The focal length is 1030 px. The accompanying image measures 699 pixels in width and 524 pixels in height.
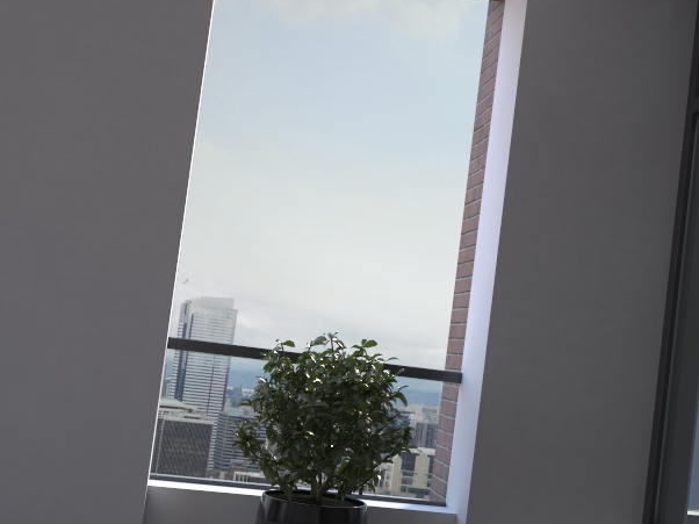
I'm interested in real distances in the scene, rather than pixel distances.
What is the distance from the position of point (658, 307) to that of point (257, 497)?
1.90 m

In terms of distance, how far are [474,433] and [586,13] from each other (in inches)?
74.0

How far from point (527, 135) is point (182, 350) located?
68.1 inches

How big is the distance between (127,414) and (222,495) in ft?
1.75

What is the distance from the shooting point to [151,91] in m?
4.14

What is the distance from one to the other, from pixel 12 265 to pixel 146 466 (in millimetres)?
926

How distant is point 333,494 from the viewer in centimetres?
421

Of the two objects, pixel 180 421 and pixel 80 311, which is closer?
pixel 80 311

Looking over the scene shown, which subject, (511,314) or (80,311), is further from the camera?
(511,314)

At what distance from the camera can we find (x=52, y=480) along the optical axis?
157 inches

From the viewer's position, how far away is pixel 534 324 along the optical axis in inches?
170

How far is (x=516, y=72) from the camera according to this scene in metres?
4.43

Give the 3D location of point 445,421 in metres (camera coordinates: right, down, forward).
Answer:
(0.43, 0.72, 4.59)

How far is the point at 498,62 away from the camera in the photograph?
15.5 feet

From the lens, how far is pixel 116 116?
13.5 feet

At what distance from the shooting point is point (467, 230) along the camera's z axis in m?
4.87

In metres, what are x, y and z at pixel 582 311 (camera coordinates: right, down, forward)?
(1.00, 0.21, 4.37)

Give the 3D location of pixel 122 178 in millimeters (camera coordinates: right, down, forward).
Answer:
(-885, -325, 4100)

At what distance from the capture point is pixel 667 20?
4520 mm

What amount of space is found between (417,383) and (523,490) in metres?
0.67

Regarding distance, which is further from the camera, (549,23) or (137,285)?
(549,23)
